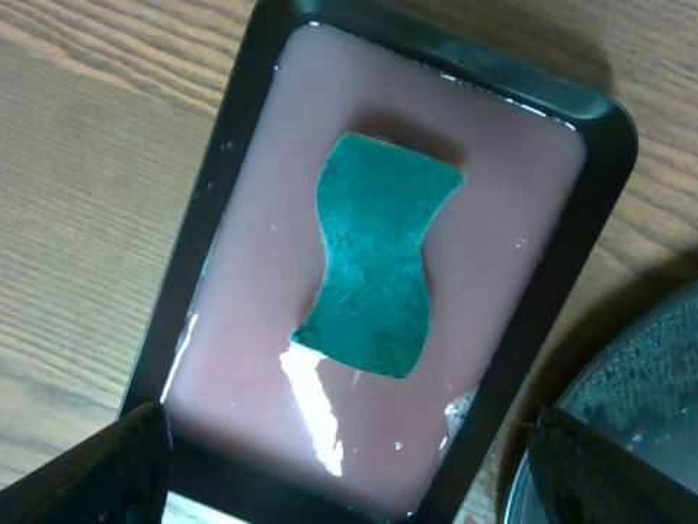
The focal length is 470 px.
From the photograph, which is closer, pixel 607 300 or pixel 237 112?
pixel 237 112

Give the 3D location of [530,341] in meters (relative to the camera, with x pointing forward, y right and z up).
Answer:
(0.243, 0.093, -0.041)

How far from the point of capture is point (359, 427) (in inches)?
11.08

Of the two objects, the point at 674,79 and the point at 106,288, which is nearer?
the point at 674,79

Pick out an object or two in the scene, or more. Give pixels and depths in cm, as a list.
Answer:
- green sponge (378, 255): 23.8 cm

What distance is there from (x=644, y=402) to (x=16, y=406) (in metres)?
0.38

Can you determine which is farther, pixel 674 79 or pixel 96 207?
pixel 96 207

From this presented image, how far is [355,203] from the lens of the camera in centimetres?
23.6

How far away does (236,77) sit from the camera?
218 mm

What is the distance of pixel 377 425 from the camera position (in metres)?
0.28

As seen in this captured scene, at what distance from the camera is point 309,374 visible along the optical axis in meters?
0.28

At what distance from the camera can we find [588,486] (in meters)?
0.07

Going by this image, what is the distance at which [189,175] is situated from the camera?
0.27m

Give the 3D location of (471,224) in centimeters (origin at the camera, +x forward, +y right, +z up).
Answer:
(25.7, 6.7, 2.0)

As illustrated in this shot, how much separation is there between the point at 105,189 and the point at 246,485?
0.19 metres

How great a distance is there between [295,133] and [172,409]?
181mm

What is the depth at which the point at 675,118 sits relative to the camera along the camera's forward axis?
9.60 inches

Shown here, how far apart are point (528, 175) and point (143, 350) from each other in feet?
0.72
